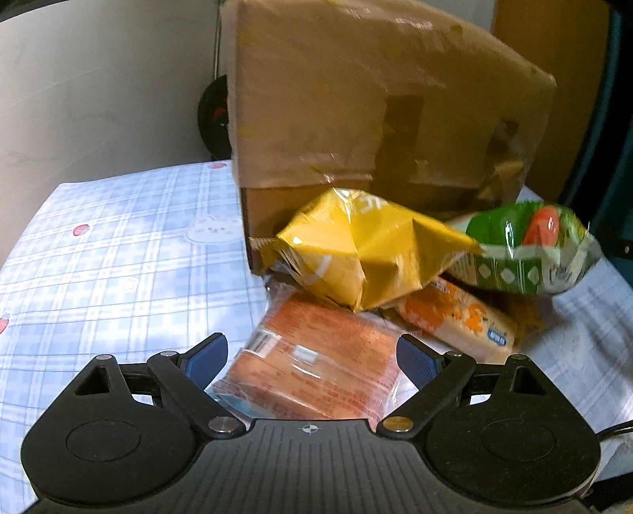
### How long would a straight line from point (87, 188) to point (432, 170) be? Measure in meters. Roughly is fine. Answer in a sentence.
The estimated distance from point (432, 170) to point (87, 188) is 0.55 meters.

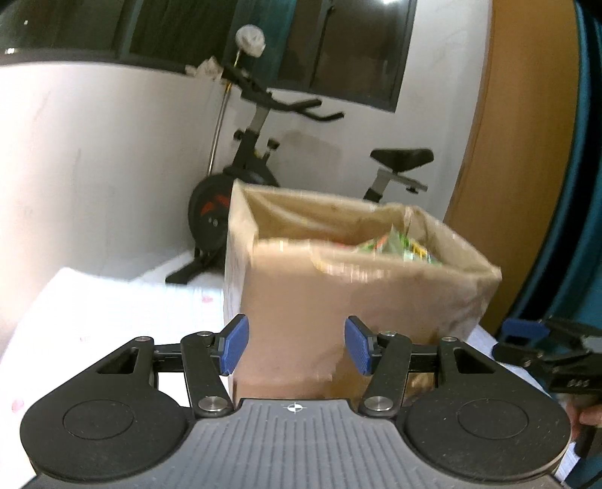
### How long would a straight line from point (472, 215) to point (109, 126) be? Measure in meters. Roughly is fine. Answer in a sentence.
The estimated distance from point (109, 126) to point (472, 215) is 1.27 meters.

